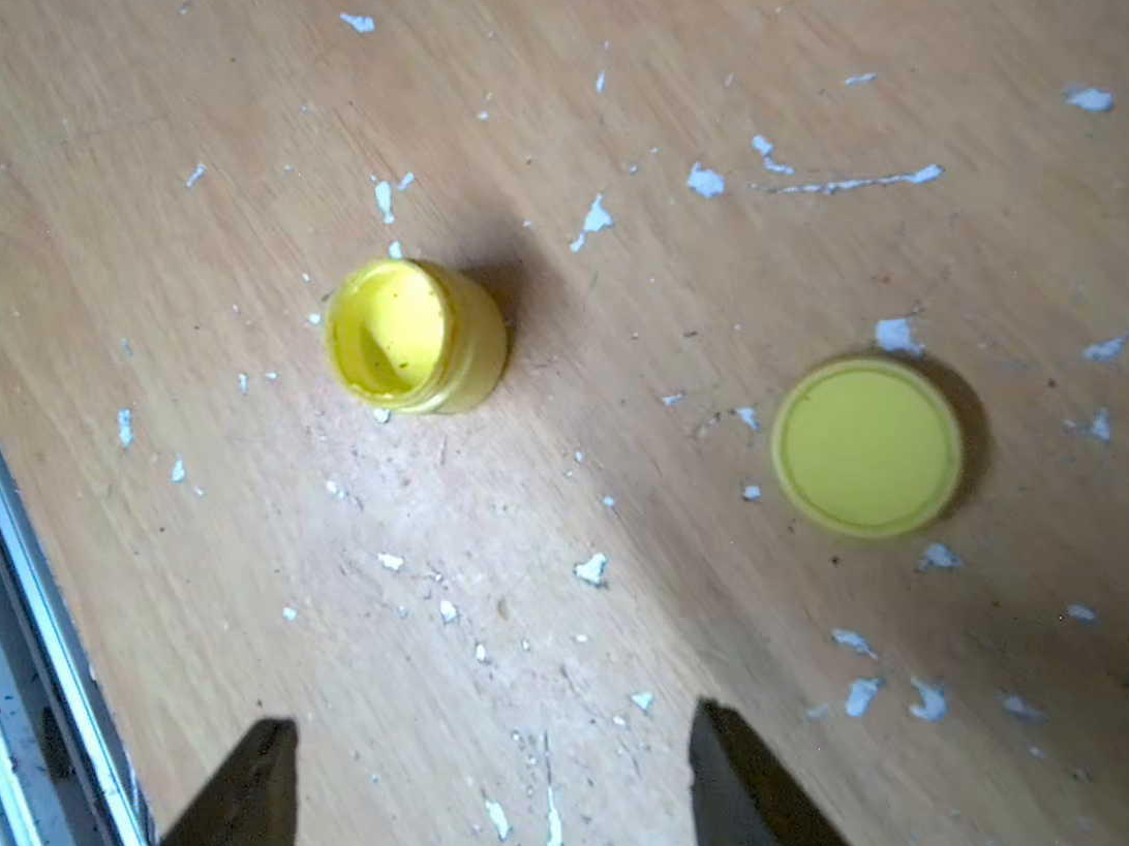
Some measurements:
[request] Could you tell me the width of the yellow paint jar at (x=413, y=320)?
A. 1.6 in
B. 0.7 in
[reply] A.
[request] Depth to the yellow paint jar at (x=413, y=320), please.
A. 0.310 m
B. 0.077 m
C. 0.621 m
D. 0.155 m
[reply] D.
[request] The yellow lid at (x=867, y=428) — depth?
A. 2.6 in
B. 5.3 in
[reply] B.
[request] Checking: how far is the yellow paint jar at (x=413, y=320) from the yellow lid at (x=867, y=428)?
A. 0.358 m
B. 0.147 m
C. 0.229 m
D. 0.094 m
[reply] D.
